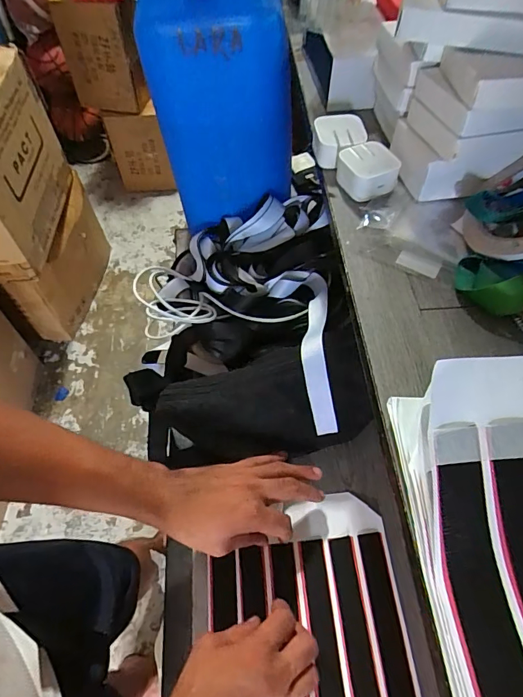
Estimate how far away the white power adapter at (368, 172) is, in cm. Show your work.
Edge pixels: (336, 167), (400, 167)
Physical size ~ 5.8 cm
Apparent size = 400 - 336 = 64 px
Focal length ~ 430 px
Distance from the camera = focal length * physical size / apparent size = 430 * 5.8 / 64 = 39.0 cm
